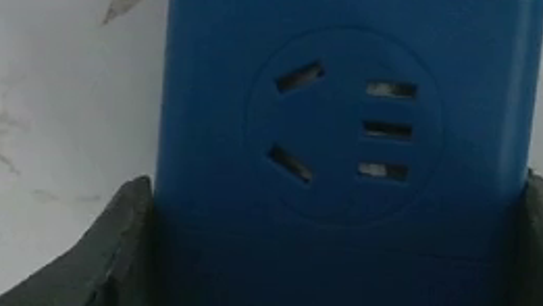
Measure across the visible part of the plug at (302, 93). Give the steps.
Actual span ~ 5.6 cm
Endpoints: (165, 77), (531, 121)
Apparent span = sqrt((531 - 165)**2 + (121 - 77)**2) = 369 px
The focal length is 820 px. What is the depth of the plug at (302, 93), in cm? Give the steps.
Depth = focal length * actual span / apparent span = 820 * 5.6 / 369 = 12.4 cm
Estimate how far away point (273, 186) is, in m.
0.124
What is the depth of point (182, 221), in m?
0.125
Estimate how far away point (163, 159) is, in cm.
12.6
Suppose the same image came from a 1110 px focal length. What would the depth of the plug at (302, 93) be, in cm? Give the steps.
Depth = focal length * actual span / apparent span = 1110 * 5.6 / 369 = 16.8 cm
